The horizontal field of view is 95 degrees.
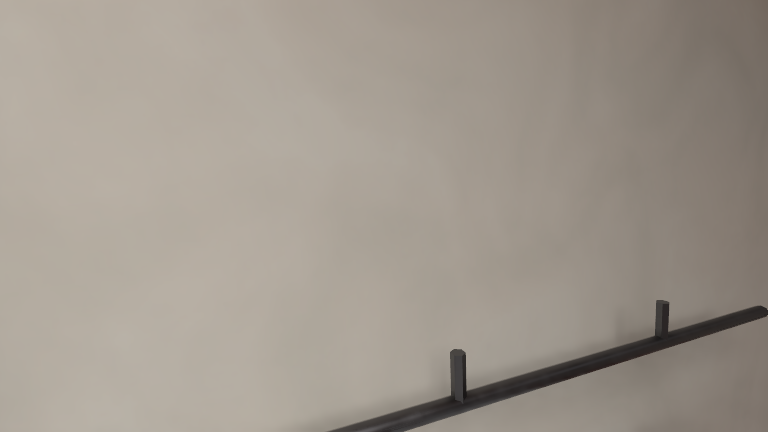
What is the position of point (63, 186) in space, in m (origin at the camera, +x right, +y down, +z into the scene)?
(-0.358, -0.033, 0.397)

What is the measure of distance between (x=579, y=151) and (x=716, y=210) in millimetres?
456

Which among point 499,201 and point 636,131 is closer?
point 499,201

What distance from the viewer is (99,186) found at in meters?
0.408

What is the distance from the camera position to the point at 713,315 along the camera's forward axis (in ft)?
2.821

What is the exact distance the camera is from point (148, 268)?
1.419 feet

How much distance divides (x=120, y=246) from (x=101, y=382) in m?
0.165

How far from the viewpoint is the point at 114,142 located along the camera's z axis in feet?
1.344

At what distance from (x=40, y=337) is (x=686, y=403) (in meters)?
1.240

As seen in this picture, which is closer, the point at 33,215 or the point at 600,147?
the point at 33,215

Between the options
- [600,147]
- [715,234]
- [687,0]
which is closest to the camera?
[600,147]

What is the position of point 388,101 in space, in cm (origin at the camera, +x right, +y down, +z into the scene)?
(0.7, -16.8, 52.2)

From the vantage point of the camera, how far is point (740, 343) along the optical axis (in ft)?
2.994

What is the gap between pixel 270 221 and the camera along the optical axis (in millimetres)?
478

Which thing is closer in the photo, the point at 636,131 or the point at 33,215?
the point at 33,215

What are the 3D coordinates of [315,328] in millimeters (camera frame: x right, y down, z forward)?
(-99, 162, 513)

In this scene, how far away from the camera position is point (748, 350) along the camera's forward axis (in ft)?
3.048

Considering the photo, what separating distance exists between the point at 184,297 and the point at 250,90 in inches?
10.88

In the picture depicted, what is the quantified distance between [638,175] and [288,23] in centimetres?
71.5

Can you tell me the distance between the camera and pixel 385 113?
522 millimetres

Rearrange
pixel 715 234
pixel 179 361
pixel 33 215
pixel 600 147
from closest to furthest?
1. pixel 33 215
2. pixel 179 361
3. pixel 600 147
4. pixel 715 234

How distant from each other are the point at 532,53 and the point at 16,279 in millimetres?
773

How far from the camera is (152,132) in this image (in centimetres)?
42.2
